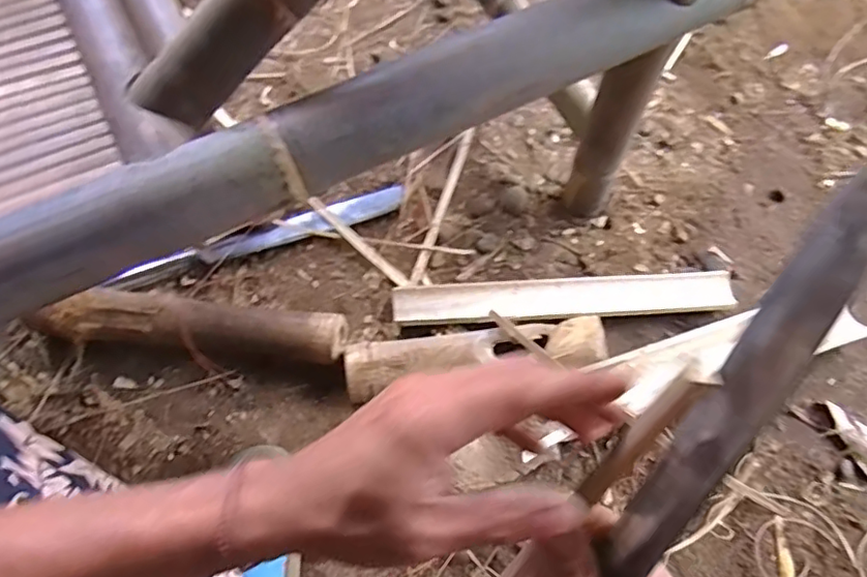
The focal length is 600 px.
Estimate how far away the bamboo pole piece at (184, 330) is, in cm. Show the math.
Edge pixels: (29, 314), (346, 343)
Actual size ≈ 40.0 cm
Size in the image = √((346 − 29)² + (343 − 314)²) = 318 px
Depth = focal length × actual size / size in the image = 600 × 40.0 / 318 = 75.5 cm
